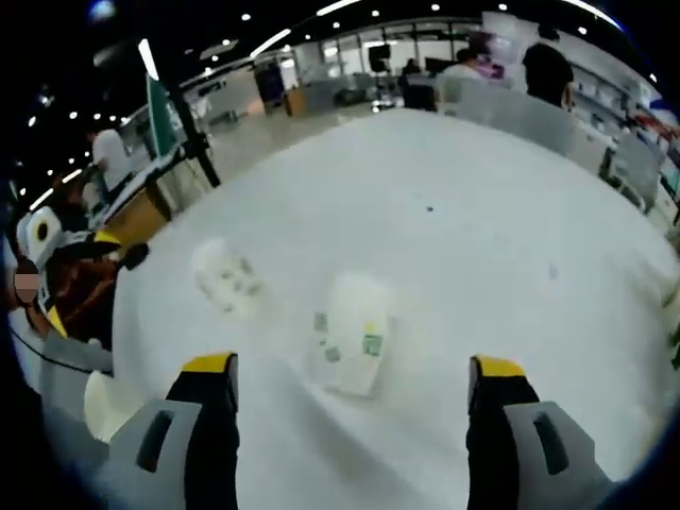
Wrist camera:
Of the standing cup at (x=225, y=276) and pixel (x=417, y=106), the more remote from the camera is pixel (x=417, y=106).
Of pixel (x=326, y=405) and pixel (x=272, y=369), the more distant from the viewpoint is pixel (x=272, y=369).
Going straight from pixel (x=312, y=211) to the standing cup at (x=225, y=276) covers 19cm.
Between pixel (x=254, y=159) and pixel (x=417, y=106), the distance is 297cm.
